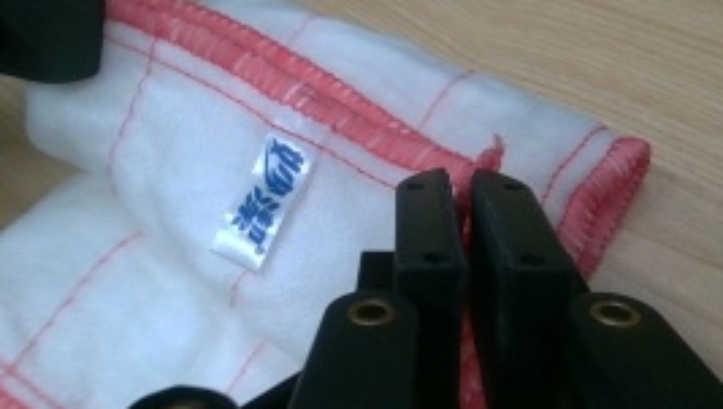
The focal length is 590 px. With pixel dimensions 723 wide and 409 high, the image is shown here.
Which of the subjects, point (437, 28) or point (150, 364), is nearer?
point (150, 364)

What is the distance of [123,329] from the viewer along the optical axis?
14.3cm

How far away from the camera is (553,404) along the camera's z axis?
0.252 ft

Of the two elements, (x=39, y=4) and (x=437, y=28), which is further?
(x=437, y=28)

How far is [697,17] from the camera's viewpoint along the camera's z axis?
0.528 feet

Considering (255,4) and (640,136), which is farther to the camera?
(255,4)

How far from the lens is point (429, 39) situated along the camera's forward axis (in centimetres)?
18.3

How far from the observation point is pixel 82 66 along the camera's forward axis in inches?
5.39

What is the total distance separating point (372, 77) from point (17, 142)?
0.447 feet

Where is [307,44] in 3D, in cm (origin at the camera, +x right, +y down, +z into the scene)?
(-1.4, -4.3, 15.9)

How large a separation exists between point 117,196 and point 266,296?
0.171 feet

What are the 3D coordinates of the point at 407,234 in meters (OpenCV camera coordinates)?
(0.006, 0.004, 0.080)

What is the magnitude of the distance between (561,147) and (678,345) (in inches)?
2.86

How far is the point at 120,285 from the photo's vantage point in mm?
145

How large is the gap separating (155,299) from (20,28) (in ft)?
0.215

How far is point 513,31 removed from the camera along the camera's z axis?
17.6 cm

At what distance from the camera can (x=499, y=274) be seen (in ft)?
0.243
